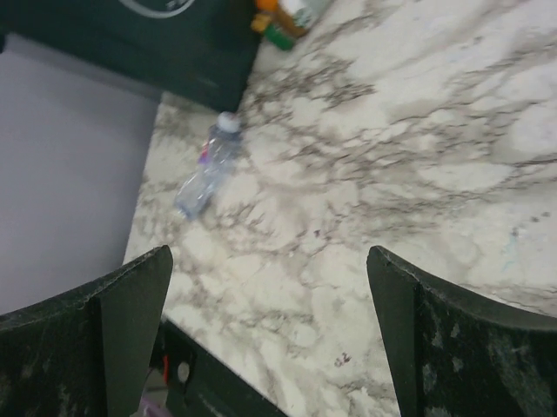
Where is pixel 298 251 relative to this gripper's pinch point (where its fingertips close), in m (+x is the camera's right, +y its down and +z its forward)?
(0.027, 0.029, 0.262)

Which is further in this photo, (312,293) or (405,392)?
(312,293)

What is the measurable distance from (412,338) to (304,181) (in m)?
0.335

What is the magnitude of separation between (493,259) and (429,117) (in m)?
0.143

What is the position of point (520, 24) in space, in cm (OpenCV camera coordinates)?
(20.2, -15.7, 28.4)

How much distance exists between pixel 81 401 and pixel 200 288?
46.9cm

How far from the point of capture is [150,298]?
126 mm

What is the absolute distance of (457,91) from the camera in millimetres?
311

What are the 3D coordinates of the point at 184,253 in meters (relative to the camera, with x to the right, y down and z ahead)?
(-0.166, 0.073, 0.586)

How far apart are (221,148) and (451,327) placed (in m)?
0.483

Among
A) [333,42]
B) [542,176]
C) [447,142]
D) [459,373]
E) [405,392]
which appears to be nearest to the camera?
[459,373]

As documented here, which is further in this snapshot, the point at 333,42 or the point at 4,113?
the point at 4,113

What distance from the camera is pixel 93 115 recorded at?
2.319 ft

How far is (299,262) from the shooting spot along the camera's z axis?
408 millimetres

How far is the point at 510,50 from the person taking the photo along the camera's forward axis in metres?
0.286

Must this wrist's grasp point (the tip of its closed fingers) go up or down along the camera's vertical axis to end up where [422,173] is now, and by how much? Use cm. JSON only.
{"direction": "up", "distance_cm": 5.5}

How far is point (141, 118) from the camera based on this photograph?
774 millimetres

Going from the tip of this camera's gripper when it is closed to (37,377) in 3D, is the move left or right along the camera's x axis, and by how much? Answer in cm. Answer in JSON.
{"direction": "left", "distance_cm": 4.4}

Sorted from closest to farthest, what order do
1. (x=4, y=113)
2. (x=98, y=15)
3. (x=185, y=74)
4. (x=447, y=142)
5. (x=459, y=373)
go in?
(x=459, y=373), (x=447, y=142), (x=98, y=15), (x=185, y=74), (x=4, y=113)

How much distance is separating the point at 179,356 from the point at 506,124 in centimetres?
52.9

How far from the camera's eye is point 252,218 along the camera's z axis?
47.8 centimetres

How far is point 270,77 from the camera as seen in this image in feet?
1.649

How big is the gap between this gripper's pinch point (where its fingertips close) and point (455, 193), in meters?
0.221

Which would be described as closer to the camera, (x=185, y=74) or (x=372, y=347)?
(x=372, y=347)

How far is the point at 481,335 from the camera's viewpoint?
0.063 meters

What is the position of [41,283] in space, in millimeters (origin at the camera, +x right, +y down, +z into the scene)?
(-494, 150, 694)

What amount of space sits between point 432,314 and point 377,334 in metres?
0.266
